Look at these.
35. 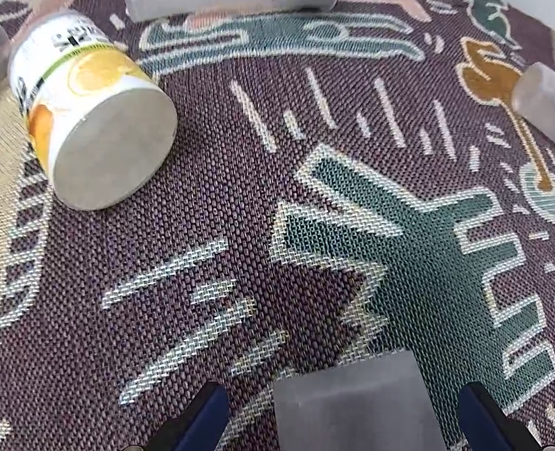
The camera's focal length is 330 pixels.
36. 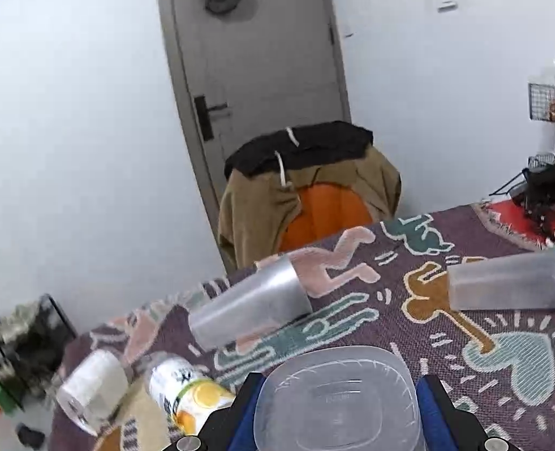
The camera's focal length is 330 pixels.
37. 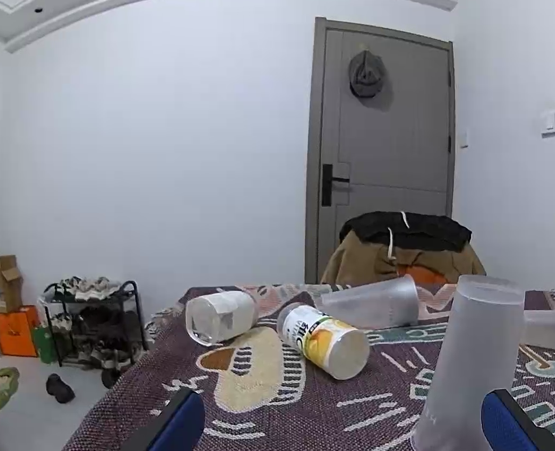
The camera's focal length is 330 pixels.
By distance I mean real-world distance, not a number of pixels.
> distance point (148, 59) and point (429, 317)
2047 mm
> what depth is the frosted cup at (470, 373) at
185 mm
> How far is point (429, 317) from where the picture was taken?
530 mm
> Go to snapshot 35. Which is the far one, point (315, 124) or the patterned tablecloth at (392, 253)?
point (315, 124)
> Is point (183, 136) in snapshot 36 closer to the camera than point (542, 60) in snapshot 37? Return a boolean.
false
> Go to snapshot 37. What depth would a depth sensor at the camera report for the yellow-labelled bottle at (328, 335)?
351 mm
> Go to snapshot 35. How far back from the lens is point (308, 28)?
224 mm
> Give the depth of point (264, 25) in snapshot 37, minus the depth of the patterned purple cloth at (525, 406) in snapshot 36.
1547 mm
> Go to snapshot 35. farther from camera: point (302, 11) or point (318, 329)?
point (302, 11)
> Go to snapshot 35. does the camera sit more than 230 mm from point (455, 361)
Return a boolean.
false
